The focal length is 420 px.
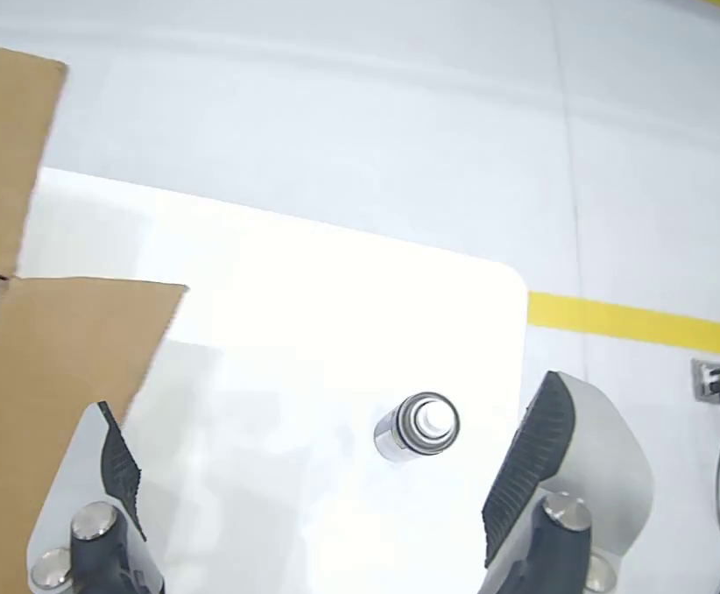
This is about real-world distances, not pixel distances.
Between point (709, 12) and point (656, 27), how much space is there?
1.149 ft

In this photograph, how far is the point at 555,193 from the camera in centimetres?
129.3

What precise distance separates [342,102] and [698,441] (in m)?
1.31

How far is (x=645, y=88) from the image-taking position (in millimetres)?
1550

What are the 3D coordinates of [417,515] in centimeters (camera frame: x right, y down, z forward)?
(4.8, 19.0, 34.1)

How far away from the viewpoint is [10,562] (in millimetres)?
163

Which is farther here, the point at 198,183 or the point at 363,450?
the point at 198,183

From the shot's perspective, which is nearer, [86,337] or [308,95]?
[86,337]

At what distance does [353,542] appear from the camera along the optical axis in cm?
32.7

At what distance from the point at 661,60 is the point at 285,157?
4.746 feet

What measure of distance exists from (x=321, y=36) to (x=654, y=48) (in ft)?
4.02

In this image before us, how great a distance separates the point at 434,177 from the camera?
4.072ft

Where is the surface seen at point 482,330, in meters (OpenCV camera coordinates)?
(0.116, 0.038, 0.416)

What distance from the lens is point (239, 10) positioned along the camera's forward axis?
1392 mm

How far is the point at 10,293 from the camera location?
8.30 inches

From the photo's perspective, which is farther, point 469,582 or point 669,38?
point 669,38

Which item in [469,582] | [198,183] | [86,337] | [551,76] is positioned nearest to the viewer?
[86,337]

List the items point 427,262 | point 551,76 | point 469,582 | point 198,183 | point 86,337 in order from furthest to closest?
point 551,76, point 198,183, point 427,262, point 469,582, point 86,337

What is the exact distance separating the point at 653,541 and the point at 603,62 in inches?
59.67

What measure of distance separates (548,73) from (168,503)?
1.67 meters

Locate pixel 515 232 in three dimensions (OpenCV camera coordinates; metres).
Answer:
(0.420, -0.161, 1.209)

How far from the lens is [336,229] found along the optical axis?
0.43 meters

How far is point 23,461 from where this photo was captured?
0.18 meters
